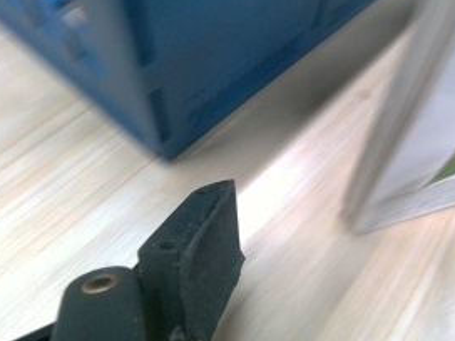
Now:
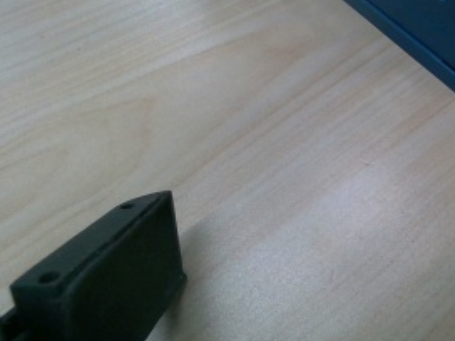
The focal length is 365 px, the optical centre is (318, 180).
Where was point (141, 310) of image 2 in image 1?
on the gripper
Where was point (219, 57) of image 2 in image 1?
out of view
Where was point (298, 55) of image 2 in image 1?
out of view
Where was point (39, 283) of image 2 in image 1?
on the gripper
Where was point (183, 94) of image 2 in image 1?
out of view
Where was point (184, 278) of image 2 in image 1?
on the gripper
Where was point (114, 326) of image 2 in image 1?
on the gripper
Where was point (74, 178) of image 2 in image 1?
out of view
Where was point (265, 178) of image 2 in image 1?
out of view
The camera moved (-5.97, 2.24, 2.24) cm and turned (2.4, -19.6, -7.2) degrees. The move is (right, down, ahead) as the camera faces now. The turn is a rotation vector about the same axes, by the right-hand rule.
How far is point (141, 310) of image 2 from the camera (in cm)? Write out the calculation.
Match in image 1: it moves with the camera, so can't triangulate
Depth by eye ≈ 6.8 cm
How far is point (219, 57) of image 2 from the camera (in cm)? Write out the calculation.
Match in image 1: out of view, so can't triangulate
Depth by eye ≈ 13.4 cm
